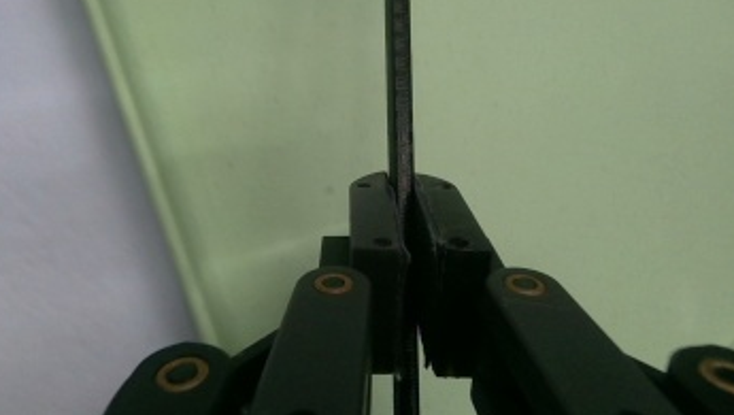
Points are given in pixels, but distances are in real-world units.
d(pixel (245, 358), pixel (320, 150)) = 77 millimetres
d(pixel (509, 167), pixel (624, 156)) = 63 millimetres
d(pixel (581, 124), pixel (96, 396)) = 183 millimetres
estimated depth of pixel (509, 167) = 164 millimetres
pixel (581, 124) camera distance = 183 millimetres
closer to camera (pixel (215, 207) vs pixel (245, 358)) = Pixel (245, 358)
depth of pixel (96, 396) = 103 millimetres
